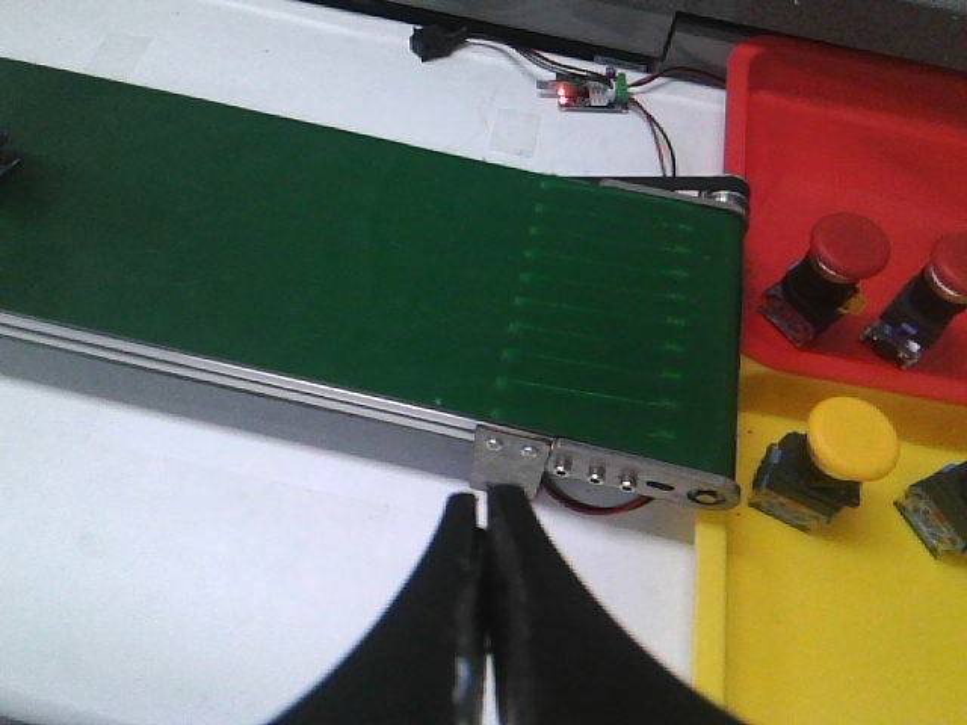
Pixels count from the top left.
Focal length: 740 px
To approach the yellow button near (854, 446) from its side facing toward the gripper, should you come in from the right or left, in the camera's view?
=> left
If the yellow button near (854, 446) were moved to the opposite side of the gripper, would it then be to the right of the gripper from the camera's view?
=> no
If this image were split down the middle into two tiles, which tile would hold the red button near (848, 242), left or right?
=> right
